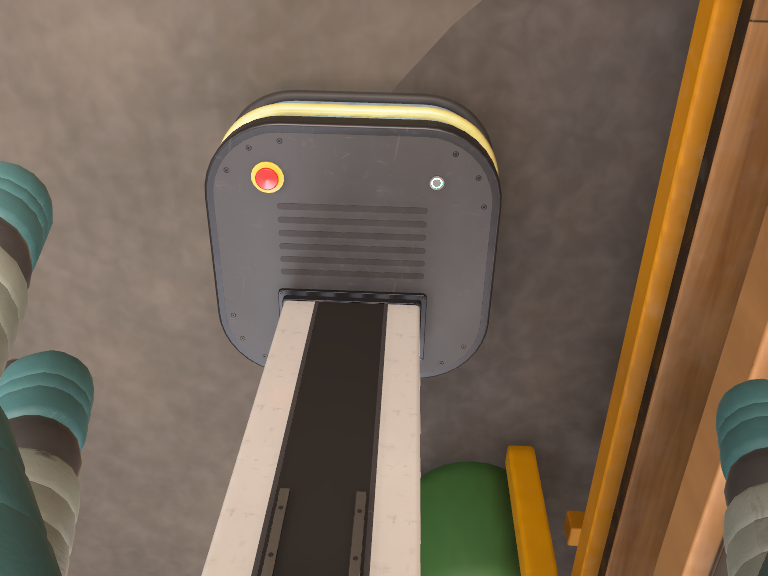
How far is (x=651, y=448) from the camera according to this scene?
1027 millimetres

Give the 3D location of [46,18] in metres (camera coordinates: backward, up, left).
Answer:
(-1.187, 0.439, 0.550)

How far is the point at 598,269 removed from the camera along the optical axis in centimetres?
137.7

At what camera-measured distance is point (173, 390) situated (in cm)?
157.2

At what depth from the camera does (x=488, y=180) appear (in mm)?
1037

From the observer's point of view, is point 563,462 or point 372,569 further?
point 563,462

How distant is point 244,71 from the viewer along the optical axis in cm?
121.7

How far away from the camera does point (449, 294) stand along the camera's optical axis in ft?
3.72

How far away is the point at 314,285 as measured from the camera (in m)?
1.14

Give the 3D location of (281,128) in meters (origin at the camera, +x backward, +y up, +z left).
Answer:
(-1.011, 0.221, 0.142)

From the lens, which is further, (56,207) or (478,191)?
(56,207)

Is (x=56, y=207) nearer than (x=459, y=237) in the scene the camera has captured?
No

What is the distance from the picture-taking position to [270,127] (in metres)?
1.01

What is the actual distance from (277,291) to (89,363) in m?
0.63

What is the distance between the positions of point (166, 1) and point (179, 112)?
7.11 inches

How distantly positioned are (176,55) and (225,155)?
28.9 cm

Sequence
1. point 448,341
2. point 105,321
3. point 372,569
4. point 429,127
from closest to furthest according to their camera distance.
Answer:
point 372,569 → point 429,127 → point 448,341 → point 105,321

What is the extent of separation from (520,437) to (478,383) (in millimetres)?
177

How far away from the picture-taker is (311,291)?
1.13 m

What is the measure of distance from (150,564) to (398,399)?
125.9 centimetres

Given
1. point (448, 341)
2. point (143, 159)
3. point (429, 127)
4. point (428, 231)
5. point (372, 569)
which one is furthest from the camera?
point (143, 159)

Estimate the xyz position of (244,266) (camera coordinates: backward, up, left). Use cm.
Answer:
(-112.4, 3.3, 21.5)

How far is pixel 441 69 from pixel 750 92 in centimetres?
54.2
